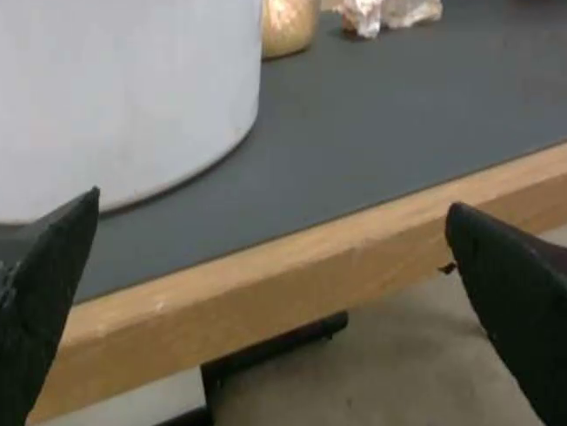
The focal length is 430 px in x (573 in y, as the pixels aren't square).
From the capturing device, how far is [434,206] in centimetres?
17.5

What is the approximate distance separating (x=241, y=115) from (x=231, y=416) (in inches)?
38.95

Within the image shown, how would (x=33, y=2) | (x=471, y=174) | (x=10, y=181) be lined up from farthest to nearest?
1. (x=471, y=174)
2. (x=10, y=181)
3. (x=33, y=2)

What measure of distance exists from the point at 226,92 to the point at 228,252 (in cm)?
6.8

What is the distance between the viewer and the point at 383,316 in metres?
1.332

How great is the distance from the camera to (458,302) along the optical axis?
1357 mm

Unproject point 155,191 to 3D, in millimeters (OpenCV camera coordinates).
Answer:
(-58, -7, 186)

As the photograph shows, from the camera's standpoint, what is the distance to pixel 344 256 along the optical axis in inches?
6.34

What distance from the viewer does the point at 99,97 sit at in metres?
0.155

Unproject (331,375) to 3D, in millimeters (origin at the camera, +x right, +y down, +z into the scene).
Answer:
(129, 333, 1178)

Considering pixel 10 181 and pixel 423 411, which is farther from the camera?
pixel 423 411

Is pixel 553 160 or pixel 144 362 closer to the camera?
pixel 144 362

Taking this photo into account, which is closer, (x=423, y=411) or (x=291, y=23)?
(x=291, y=23)

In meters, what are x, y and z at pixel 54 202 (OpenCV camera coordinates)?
(-0.097, -0.003, 0.169)

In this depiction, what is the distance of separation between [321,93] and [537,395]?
8.37 inches

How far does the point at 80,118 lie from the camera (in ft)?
0.512

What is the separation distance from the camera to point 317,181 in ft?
0.639

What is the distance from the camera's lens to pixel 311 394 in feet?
3.731

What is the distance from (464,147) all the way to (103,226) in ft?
0.554

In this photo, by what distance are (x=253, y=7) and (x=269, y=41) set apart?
15.0cm

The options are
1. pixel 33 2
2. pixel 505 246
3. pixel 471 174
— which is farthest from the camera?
pixel 471 174

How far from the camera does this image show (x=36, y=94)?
0.147 meters

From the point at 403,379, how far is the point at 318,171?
1.050 m
